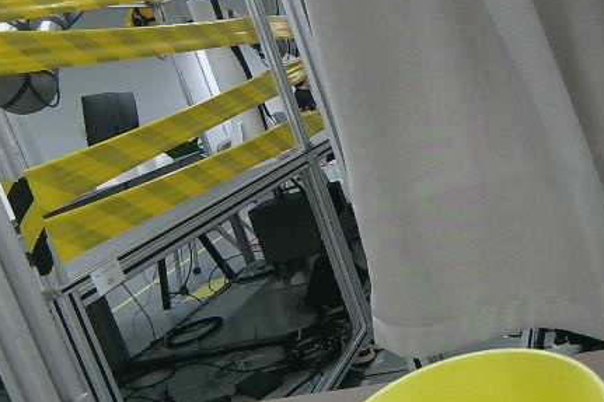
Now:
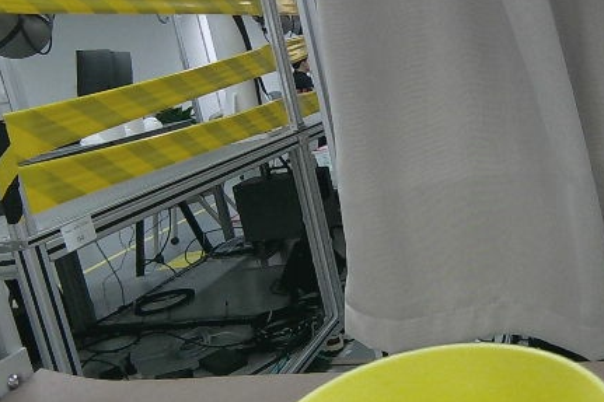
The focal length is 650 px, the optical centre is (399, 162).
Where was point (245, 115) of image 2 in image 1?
[254, 142]
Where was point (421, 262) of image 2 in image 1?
[440, 269]
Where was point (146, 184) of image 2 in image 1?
[166, 221]
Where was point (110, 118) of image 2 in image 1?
[124, 162]
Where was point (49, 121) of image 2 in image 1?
[68, 171]
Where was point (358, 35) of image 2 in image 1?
[355, 58]
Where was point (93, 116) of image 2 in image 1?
[108, 162]
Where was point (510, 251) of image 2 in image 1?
[525, 248]
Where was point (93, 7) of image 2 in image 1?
[96, 57]
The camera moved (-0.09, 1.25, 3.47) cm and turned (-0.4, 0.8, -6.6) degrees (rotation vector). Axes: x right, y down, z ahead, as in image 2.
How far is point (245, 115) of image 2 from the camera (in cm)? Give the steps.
In image 1: (254, 142)
Lens distortion: small
Corrected for the turn = (254, 142) rotated by (0.4, -0.8, 6.6) degrees = (248, 120)
Parallax in y = 120 − 115 = 5 px, too small to triangulate
Estimated depth ≈ 199.2 cm
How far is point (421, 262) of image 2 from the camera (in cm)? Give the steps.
In image 1: (440, 269)
Lens distortion: small
Corrected for the turn = (440, 269) rotated by (0.4, -0.8, 6.6) degrees = (419, 268)
Parallax in y = 268 − 262 = 6 px, too small to triangulate
Estimated depth ≈ 93.9 cm
